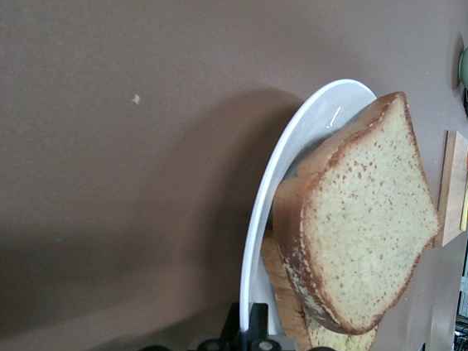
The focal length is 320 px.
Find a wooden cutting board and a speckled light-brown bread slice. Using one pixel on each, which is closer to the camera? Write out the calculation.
Wooden cutting board: at (457, 145), depth ≈ 65.5 cm
Speckled light-brown bread slice: at (356, 218), depth ≈ 17.5 cm
Comparison: 17.5 < 65.5
Answer: speckled light-brown bread slice
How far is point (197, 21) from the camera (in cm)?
14.0
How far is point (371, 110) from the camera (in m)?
0.202
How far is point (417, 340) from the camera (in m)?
0.634
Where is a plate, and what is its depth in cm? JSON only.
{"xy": [337, 102], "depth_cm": 19.1}
